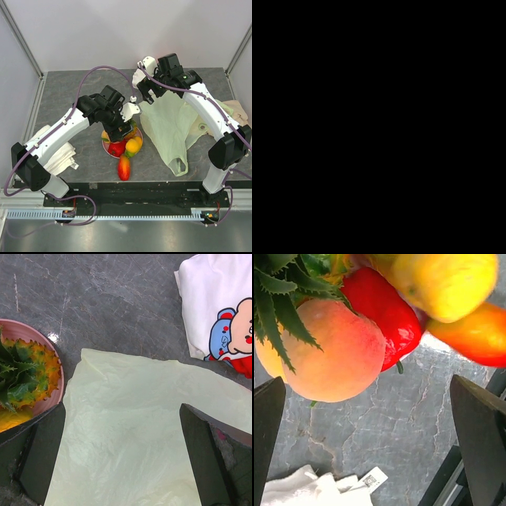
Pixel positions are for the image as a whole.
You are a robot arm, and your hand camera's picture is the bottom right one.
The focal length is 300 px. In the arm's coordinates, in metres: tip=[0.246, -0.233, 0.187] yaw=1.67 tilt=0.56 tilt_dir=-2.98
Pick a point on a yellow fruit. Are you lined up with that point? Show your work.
Yellow fruit: pixel (446, 272)
Spot straight below the gripper: (370, 352)
Error right in the image ≈ 0.048 m
Error up in the image ≈ 0.048 m
Image right, in the arm's axes = (cos(yaw), sin(yaw)) = (cos(1.67), sin(1.67)) = (-0.099, 0.995)
Image up, in the arm's axes = (-sin(yaw), cos(yaw)) = (-0.995, -0.099)
Move = error right * image right + error up * image up = 0.048 * (-0.099, 0.995) + 0.048 * (-0.995, -0.099) = (-0.053, 0.043) m
Target = tip + move = (0.246, -0.233) + (-0.053, 0.043) = (0.193, -0.190) m
Distance to move = sqrt((-0.053)^2 + 0.043^2) = 0.068 m
Lined up (within 0.02 m)? 0.068 >= 0.02, so no
